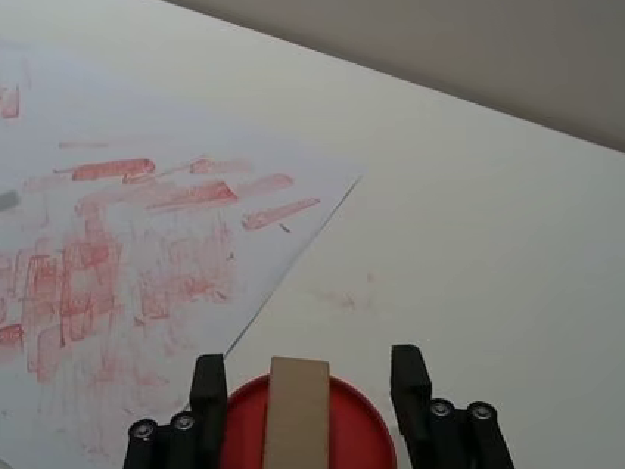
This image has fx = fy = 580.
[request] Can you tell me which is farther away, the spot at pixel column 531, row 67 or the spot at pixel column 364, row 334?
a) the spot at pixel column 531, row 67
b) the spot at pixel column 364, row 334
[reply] a)
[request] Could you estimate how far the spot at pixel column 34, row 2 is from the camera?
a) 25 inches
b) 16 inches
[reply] b)
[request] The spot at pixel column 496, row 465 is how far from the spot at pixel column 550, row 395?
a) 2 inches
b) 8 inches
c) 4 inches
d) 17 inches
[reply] c)
